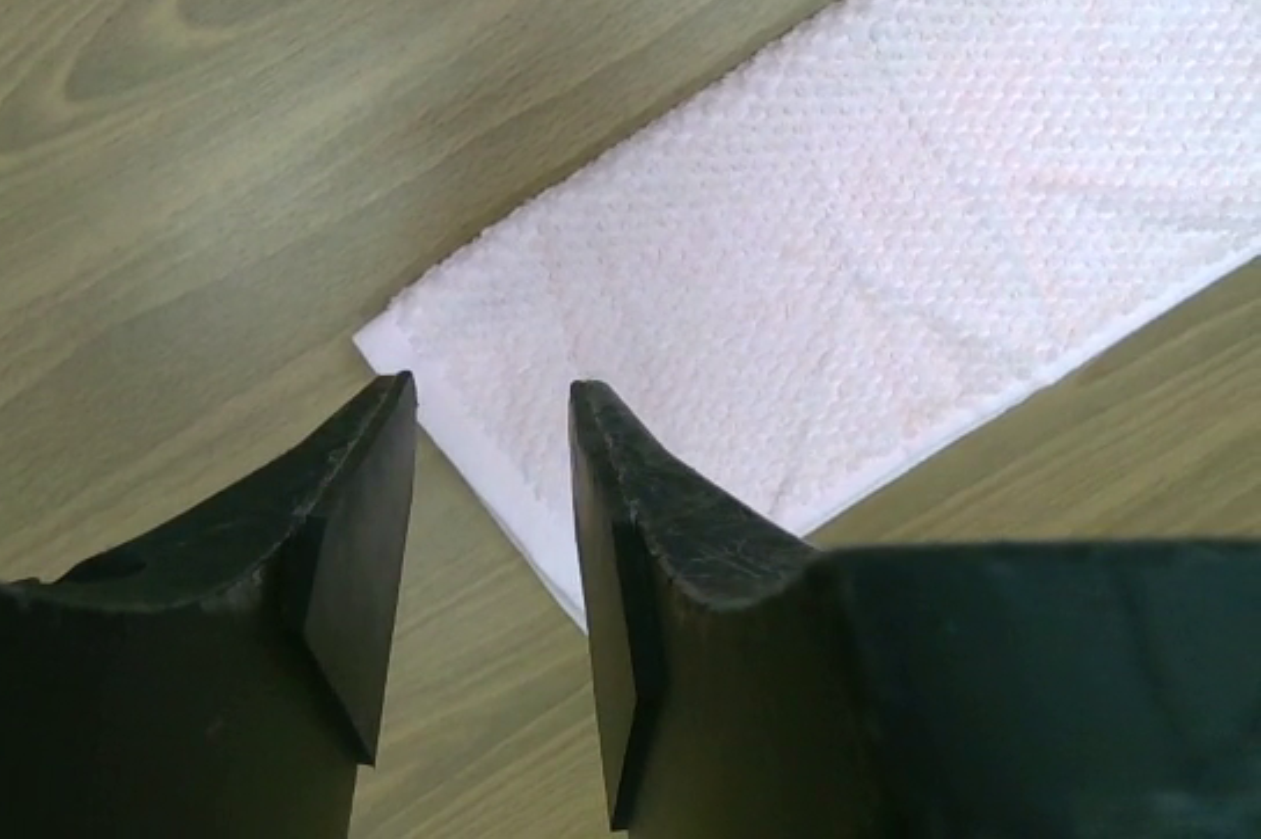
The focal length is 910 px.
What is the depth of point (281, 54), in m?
0.23
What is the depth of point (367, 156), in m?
0.24
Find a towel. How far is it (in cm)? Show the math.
Position in the image: (979, 168)
Edges: (799, 29), (1027, 395)
Size in pixels = sqrt((1027 - 799)^2 + (395 - 29)^2) = 431 px
True size: about 12.1 cm
Depth = focal length * true size / size in pixels = 910 * 12.1 / 431 = 25.5 cm
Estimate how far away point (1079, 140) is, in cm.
24.3
